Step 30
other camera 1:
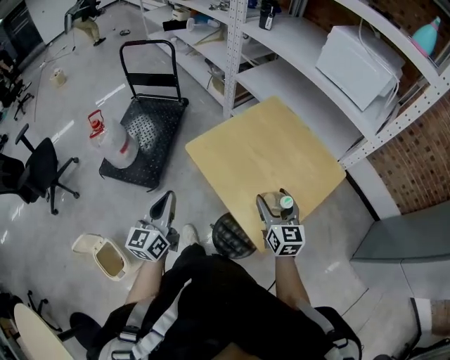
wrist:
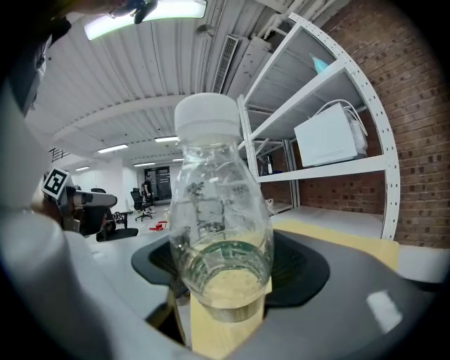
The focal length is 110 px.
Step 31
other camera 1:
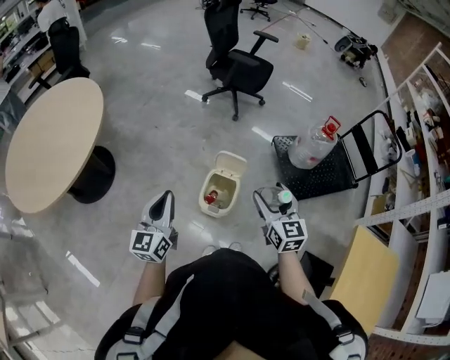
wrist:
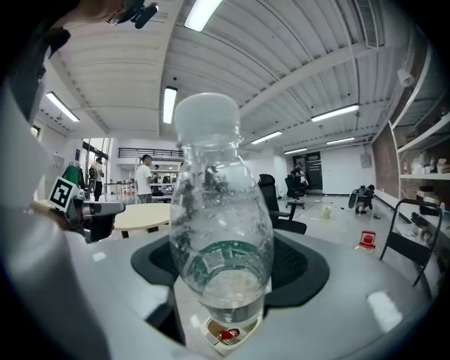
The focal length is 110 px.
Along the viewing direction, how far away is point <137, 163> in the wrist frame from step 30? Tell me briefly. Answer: Roughly 4.34 m from the viewpoint.
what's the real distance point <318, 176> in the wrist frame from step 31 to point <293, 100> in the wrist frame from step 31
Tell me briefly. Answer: About 4.69 m.
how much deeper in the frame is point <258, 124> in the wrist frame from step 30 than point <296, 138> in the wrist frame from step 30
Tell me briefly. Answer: By about 0.43 m.
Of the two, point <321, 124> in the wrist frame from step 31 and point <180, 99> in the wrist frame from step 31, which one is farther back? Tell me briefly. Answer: Looks like point <321, 124> in the wrist frame from step 31.
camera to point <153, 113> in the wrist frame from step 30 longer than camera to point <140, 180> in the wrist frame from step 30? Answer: No
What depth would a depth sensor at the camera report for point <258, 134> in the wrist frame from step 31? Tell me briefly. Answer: I'd estimate 3.85 m.
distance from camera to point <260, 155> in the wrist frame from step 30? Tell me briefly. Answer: 1.83 m, roughly.
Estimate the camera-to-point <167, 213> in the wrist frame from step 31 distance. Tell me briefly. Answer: It's 0.92 m away.
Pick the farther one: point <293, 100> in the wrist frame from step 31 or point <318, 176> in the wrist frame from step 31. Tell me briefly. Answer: That would be point <318, 176> in the wrist frame from step 31.
